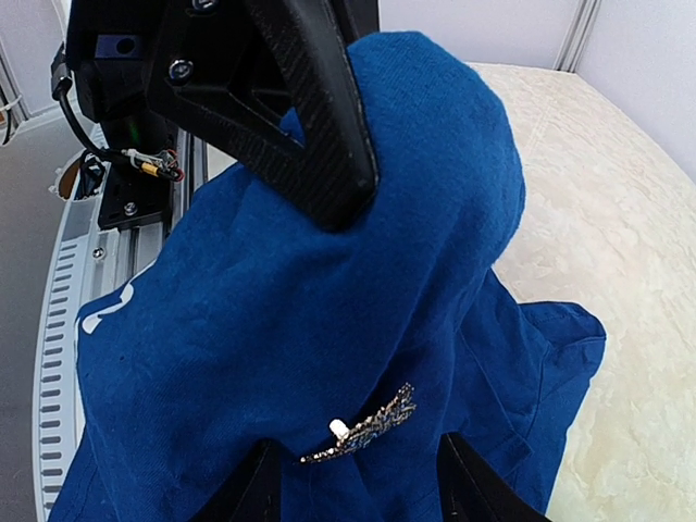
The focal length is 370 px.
Query: So how far is the spot at (75, 48) from the spot at (283, 359)?
A) 0.239 metres B) 0.050 metres C) 0.109 metres
Result: C)
Query: the depth at the spot at (283, 359)?
A) 0.077 metres B) 0.054 metres C) 0.109 metres D) 0.156 metres
Result: A)
Query: Along the viewing direction, how far away is the spot at (587, 347)?
A) 0.130 metres B) 0.340 metres C) 0.549 metres D) 0.210 metres
Result: D)
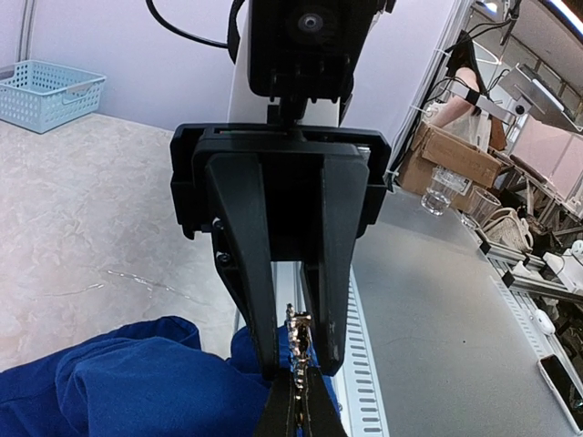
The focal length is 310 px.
Query: So how far is the spot at (98, 154) from the spot at (134, 159)?
A) 0.103 metres B) 0.067 metres
Result: B)
Query: the depth at the spot at (287, 91)?
A) 0.373 metres B) 0.711 metres C) 0.196 metres D) 0.103 metres
Result: D)
Query: Along the viewing direction, how far away is the spot at (134, 159)?
A) 0.498 metres B) 1.940 metres C) 0.252 metres D) 0.983 metres
Result: A)
